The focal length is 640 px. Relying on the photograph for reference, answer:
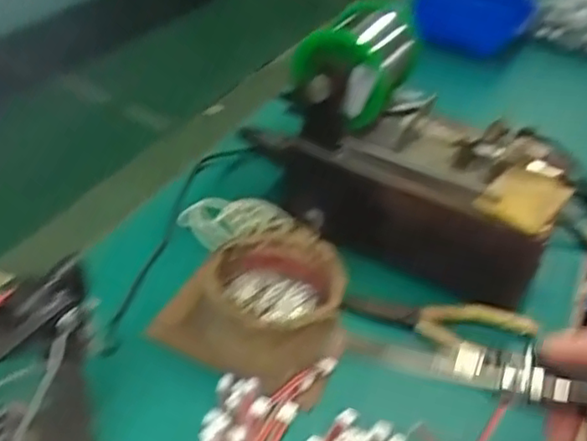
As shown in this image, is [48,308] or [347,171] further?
[347,171]

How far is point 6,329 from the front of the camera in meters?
0.225

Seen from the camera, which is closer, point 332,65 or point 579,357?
point 579,357

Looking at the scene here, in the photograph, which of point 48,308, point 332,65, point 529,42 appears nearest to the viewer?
point 48,308

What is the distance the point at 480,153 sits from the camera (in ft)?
1.430

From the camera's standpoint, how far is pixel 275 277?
1.428 ft

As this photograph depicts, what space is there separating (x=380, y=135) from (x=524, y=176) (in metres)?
0.098

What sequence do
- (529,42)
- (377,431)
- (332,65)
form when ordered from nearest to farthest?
1. (377,431)
2. (332,65)
3. (529,42)

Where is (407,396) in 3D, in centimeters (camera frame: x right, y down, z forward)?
(7.1, 11.0, 40.3)

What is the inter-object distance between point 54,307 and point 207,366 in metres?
0.153

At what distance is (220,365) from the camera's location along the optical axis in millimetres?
373

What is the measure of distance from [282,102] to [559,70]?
454 millimetres

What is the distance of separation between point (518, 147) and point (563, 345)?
217 millimetres

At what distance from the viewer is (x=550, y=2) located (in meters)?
0.831

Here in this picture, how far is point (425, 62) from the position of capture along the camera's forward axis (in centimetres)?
75.8

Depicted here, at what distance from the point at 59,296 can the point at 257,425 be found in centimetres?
14.4

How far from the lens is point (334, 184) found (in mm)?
449

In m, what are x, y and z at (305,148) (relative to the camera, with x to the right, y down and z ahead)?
(0.008, -0.049, 0.443)

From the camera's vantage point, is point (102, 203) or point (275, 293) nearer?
point (275, 293)

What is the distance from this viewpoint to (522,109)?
2.853 ft

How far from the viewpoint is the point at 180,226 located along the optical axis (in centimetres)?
46.3

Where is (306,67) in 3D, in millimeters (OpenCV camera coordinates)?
(8, -97, 409)

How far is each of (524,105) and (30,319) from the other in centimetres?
77.7
